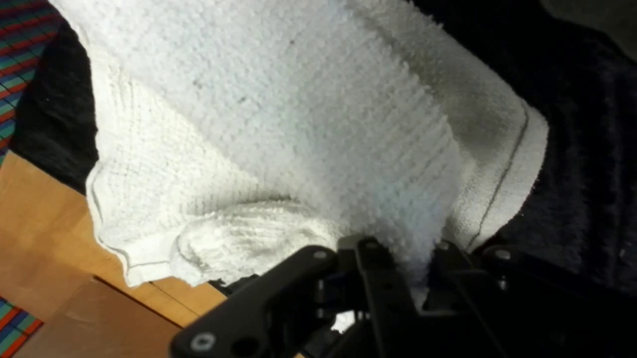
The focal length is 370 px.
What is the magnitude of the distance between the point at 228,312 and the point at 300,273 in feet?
0.084

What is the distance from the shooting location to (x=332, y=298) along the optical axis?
4.75 inches

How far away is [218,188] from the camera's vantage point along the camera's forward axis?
19.4cm

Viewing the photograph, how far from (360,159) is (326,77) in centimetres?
3.3

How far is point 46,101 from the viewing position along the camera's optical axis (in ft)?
0.721

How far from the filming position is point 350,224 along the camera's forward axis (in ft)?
0.480

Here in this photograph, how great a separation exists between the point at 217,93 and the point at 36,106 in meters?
0.158

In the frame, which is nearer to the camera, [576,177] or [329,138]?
[329,138]

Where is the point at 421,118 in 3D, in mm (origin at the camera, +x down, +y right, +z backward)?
(-24, 38, -138)

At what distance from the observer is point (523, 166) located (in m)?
0.153

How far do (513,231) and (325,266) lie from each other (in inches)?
5.23

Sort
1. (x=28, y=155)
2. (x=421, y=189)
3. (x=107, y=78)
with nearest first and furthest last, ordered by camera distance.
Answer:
(x=421, y=189), (x=107, y=78), (x=28, y=155)

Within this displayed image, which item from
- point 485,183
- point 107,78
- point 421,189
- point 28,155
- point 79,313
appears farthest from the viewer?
point 79,313

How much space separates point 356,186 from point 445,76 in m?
0.058

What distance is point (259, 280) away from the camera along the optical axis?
0.108 metres

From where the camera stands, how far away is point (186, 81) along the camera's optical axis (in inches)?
5.59

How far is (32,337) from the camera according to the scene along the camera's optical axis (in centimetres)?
29.0

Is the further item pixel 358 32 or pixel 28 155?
pixel 28 155

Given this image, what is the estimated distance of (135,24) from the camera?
137 mm

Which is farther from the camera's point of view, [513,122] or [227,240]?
[227,240]

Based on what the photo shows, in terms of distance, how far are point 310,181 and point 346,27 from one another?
0.199ft

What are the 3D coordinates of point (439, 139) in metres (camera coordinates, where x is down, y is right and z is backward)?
(-0.016, 0.045, -0.138)

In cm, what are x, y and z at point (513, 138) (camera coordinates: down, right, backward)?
(-1.7, 7.9, -14.8)
